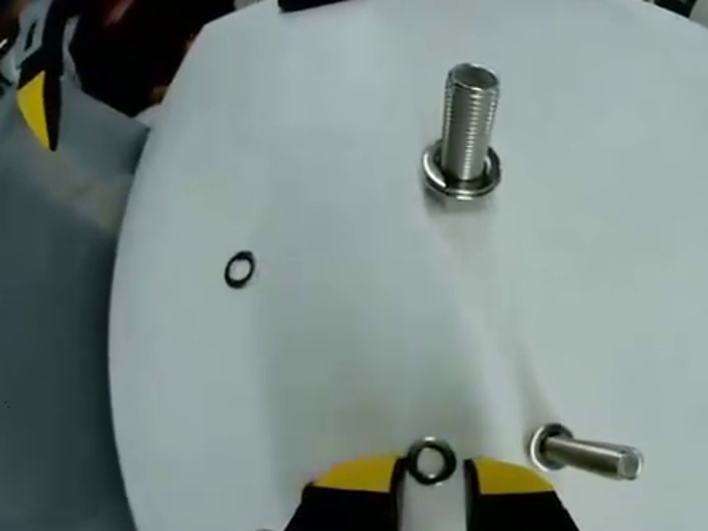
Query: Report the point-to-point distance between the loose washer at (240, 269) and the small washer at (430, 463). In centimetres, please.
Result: 12.2
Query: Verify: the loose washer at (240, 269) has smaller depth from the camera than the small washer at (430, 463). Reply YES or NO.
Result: NO
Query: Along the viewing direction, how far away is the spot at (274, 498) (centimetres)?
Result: 11.4
